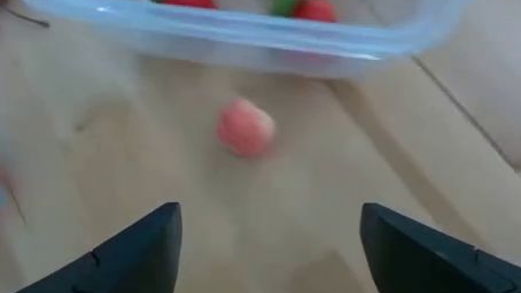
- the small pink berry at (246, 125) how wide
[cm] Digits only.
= 2.7
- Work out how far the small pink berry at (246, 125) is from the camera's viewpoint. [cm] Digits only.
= 16.5
